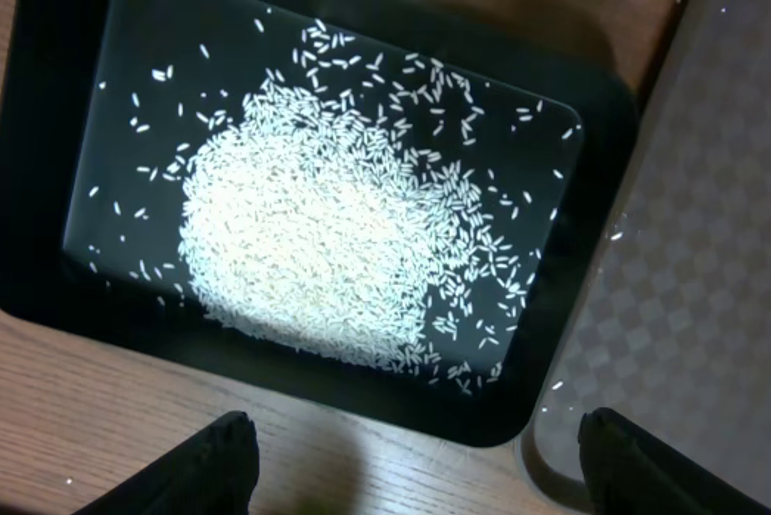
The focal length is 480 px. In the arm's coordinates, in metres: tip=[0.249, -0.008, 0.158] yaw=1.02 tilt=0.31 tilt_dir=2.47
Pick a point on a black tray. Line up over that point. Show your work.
Black tray: at (39, 285)
Going straight down, the gripper lands at: (401, 283)
Offset right in the picture ≈ -0.184 m
Offset up in the picture ≈ 0.001 m
Picture right, in the arm's axes = (cos(yaw), sin(yaw)) = (cos(1.02), sin(1.02)) = (0.523, 0.852)
Picture up, in the arm's axes = (-sin(yaw), cos(yaw)) = (-0.852, 0.523)
Move = offset right × picture right + offset up × picture up = -0.184 × (0.523, 0.852) + 0.001 × (-0.852, 0.523) = (-0.097, -0.156) m
Goal = tip + move = (0.249, -0.008) + (-0.097, -0.156) = (0.152, -0.164) m
Length of the move = √((-0.097)² + (-0.156)²) = 0.184 m
Already lined up (within 0.02 m)? 0.184 ≥ 0.02, so no
